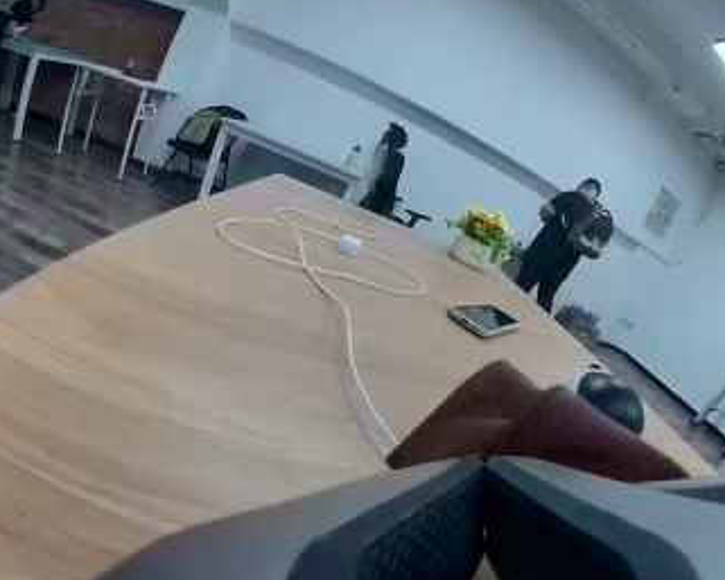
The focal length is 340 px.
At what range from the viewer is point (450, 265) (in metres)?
0.848

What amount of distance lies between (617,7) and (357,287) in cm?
357.5

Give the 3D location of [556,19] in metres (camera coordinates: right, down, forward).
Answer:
(1.585, -2.583, 2.315)

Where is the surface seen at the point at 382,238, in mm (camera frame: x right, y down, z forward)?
(46, -124, 823)

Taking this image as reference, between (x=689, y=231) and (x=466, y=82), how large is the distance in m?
3.470

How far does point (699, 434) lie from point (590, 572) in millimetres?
3893

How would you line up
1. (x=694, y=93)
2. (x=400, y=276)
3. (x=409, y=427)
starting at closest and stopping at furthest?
(x=409, y=427) < (x=400, y=276) < (x=694, y=93)

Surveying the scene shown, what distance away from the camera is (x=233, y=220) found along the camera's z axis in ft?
1.716

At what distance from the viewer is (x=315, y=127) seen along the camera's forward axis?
290.2 cm

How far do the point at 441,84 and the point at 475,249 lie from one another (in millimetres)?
2418

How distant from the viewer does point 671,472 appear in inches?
3.11

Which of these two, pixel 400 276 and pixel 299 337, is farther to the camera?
pixel 400 276

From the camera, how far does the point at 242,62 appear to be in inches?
106.97

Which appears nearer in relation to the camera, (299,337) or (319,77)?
(299,337)

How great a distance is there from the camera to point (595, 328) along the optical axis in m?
3.360

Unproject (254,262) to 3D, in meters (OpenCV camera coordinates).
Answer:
(-0.129, -0.032, 0.422)

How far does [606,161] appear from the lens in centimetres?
278.2

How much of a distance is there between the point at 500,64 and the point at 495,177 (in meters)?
1.049

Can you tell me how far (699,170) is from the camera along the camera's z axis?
106.97 inches

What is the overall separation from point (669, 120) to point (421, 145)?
2893mm

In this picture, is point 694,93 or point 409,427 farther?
point 694,93

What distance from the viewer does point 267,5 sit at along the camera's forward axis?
2.479 m

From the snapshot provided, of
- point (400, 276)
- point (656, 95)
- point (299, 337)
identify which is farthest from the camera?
point (656, 95)
